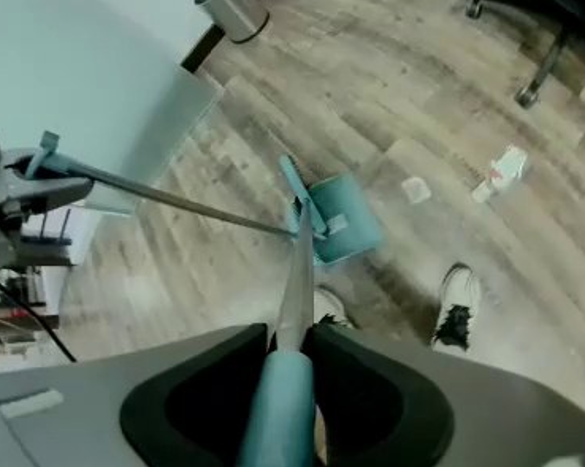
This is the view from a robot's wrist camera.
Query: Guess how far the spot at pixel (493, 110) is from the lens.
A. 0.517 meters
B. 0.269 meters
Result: A
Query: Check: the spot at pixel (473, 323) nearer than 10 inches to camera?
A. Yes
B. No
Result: B
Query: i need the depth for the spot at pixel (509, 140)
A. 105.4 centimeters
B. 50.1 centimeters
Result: B
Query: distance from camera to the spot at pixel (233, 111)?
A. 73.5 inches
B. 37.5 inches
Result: B
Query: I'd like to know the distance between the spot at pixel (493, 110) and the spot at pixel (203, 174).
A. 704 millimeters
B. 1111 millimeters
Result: B
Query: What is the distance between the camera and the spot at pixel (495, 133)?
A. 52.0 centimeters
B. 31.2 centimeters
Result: A
